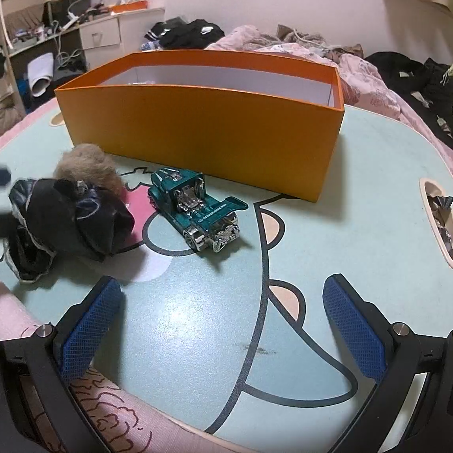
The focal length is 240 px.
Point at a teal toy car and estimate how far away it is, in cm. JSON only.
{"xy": [197, 208], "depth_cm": 13.6}
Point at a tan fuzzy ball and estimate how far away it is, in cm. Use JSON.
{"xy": [89, 167], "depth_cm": 14.8}
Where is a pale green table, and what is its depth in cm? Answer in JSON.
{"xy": [371, 192], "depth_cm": 16.5}
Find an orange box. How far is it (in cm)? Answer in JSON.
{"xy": [201, 129], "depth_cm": 15.3}
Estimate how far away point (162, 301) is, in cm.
11.3
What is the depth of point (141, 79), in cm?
27.3
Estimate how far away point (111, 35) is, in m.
1.058
